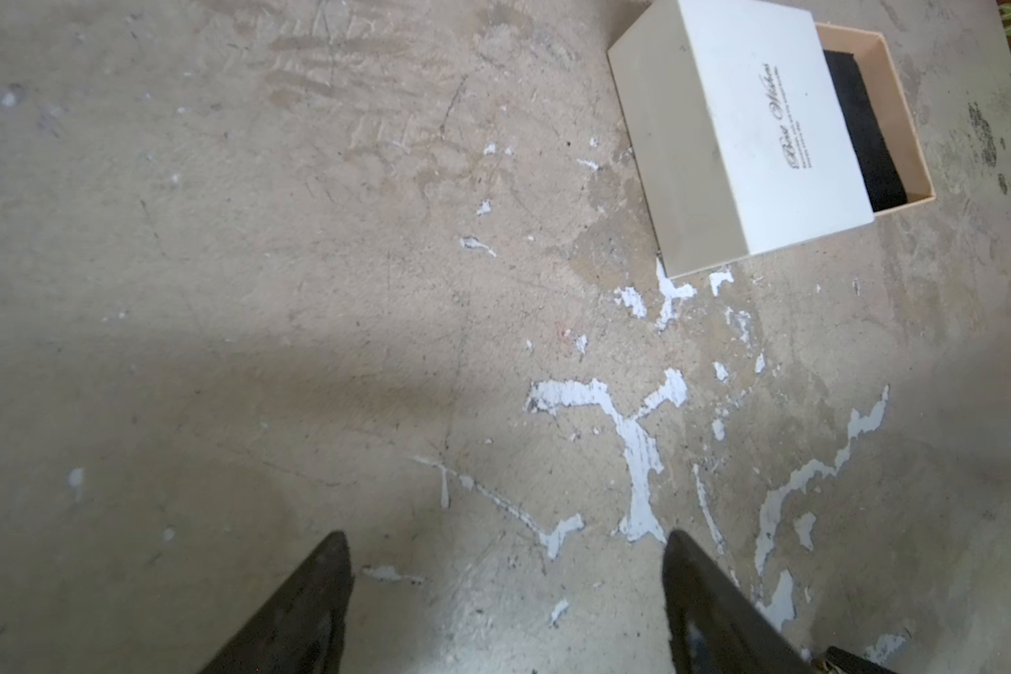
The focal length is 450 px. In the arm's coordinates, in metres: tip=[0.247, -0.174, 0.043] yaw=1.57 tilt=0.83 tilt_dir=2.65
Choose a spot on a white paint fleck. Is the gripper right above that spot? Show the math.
White paint fleck: pixel (861, 425)
Where the gripper would land: (458, 529)
Gap right in the image: about 0.216 m
Gap up in the image: about 0.025 m
Image right, in the arm's axes = (cos(yaw), sin(yaw)) = (cos(1.57), sin(1.57)) = (0.001, 1.000)
Image up, in the arm's axes = (-sin(yaw), cos(yaw)) = (-1.000, 0.001)
Move = gap right * image right + gap up * image up = 0.216 * (0.001, 1.000) + 0.025 * (-1.000, 0.001) = (-0.025, 0.216) m
New position = tip + move = (0.247, -0.174) + (-0.025, 0.216) = (0.222, 0.042) m
Length of the move = sqrt((-0.025)^2 + 0.216^2) = 0.217 m
Lined up (within 0.02 m)? 0.217 >= 0.02, so no
